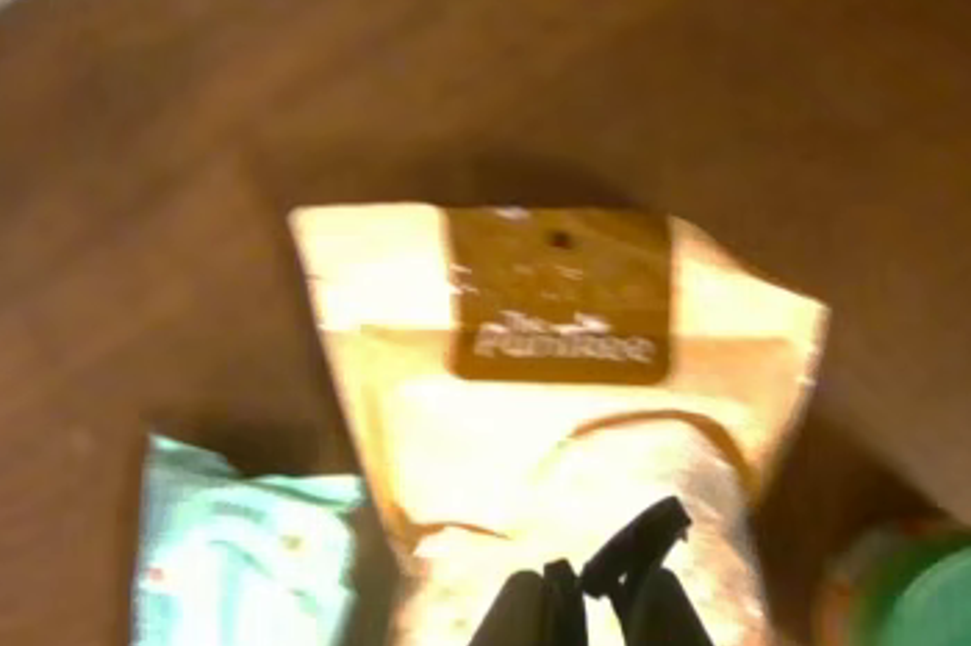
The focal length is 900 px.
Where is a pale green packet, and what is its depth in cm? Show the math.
Pixel: (245, 542)
Edge pixels: (133, 615), (341, 625)
Size in pixels = sqrt((341 - 133)^2 + (625 - 615)^2) = 208 px
True size: about 6.5 cm
Distance = focal length * true size / size in pixels = 900 * 6.5 / 208 = 28.1 cm
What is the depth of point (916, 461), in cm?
31.0
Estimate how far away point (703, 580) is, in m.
0.259
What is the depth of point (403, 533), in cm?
29.1
